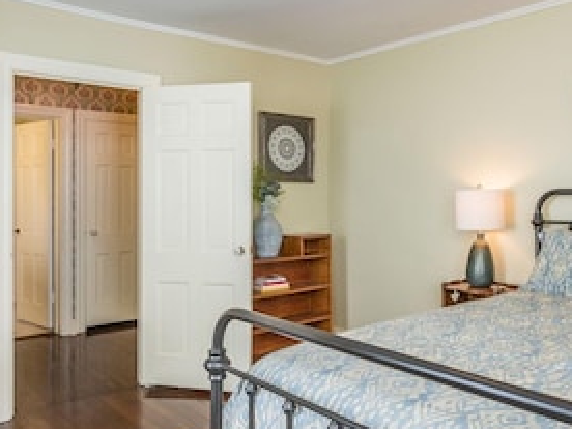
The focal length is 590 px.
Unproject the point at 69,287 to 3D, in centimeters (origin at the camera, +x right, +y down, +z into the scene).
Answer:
(-204, 71, 602)

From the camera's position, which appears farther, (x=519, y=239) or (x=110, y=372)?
(x=110, y=372)

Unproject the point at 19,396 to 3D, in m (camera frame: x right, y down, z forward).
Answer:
(-1.72, 1.20, 4.13)

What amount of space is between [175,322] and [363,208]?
1.76m

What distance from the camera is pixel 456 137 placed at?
13.6 ft

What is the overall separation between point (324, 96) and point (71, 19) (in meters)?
2.11

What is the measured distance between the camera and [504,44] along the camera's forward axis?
3843mm

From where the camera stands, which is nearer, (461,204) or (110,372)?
(461,204)

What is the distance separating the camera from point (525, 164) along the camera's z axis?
371cm

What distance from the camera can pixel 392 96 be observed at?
4646 millimetres

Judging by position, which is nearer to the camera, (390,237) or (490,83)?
(490,83)

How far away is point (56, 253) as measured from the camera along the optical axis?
6077 mm

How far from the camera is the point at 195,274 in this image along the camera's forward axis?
4.17 m

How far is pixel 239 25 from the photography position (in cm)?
426

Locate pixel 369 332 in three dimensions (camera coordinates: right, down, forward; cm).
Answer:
(34, 47, 231)

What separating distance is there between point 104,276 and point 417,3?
13.7ft

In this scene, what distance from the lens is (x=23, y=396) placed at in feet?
13.5

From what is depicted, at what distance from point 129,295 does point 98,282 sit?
0.35 m

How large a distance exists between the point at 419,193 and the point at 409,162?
266mm

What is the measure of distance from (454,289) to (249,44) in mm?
2462

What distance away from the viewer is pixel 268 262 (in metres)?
4.38
